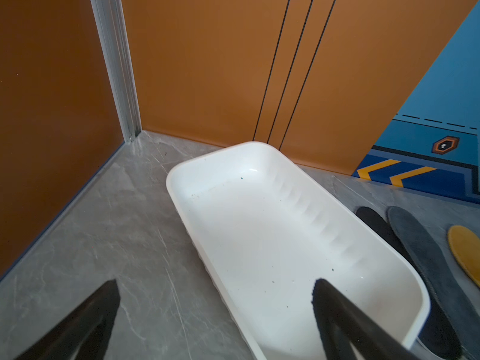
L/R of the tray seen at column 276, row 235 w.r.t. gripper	Right
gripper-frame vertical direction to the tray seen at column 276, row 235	Down
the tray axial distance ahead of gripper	9 in
